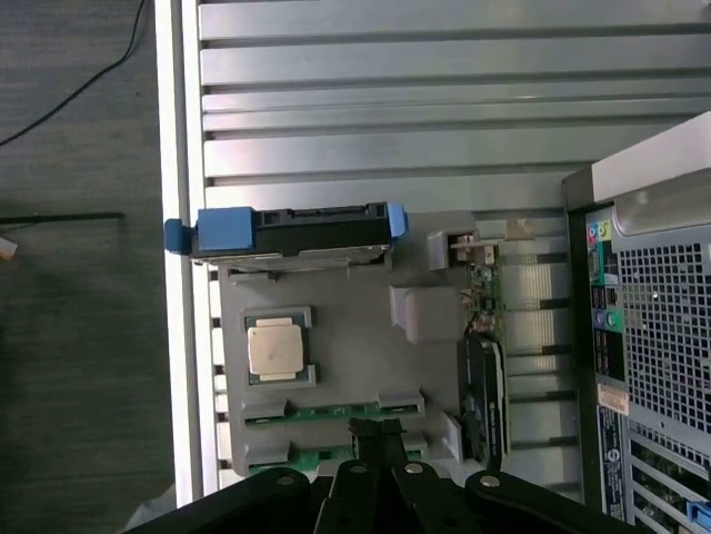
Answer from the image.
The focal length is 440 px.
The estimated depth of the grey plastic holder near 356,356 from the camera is 36.3 cm.
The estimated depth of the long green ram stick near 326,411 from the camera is 34.9 cm.
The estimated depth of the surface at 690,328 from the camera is 25.7 cm.
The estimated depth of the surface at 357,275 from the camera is 36.5 cm.
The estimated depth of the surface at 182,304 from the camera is 37.0 cm.
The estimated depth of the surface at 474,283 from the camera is 32.7 cm.
